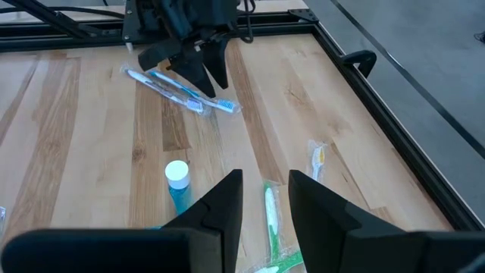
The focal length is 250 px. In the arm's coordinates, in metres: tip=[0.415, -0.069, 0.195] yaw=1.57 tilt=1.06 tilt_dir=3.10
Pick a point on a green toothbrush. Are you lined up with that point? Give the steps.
Green toothbrush: pixel (270, 216)
Going straight down, the gripper lands: below the image
Offset right in the image: about 0.037 m
Offset up in the image: about 0.064 m
Image right, in the arm's axes = (cos(yaw), sin(yaw)) = (cos(1.57), sin(1.57)) = (0.001, 1.000)
Image up, in the arm's axes = (-sin(yaw), cos(yaw)) = (-1.000, 0.001)
Move = offset right * image right + offset up * image up = 0.037 * (0.001, 1.000) + 0.064 * (-1.000, 0.001) = (-0.064, 0.037) m
Goal = tip + move = (0.415, -0.069) + (-0.064, 0.037) = (0.351, -0.032) m
Distance to move = sqrt((-0.064)^2 + 0.037^2) = 0.074 m
Lined up (within 0.02 m)? 0.074 >= 0.02, so no
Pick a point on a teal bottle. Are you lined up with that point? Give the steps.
Teal bottle: pixel (178, 186)
Going straight down, the gripper lands: below the image
Offset right in the image: about -0.066 m
Offset up in the image: about 0.064 m
Image right, in the arm's axes = (cos(yaw), sin(yaw)) = (cos(1.57), sin(1.57)) = (0.001, 1.000)
Image up, in the arm's axes = (-sin(yaw), cos(yaw)) = (-1.000, 0.001)
Move = offset right * image right + offset up * image up = -0.066 * (0.001, 1.000) + 0.064 * (-1.000, 0.001) = (-0.064, -0.066) m
Goal = tip + move = (0.415, -0.069) + (-0.064, -0.066) = (0.351, -0.135) m
Distance to move = sqrt((-0.064)^2 + (-0.066)^2) = 0.092 m
Lined up (within 0.02 m)? 0.092 >= 0.02, so no
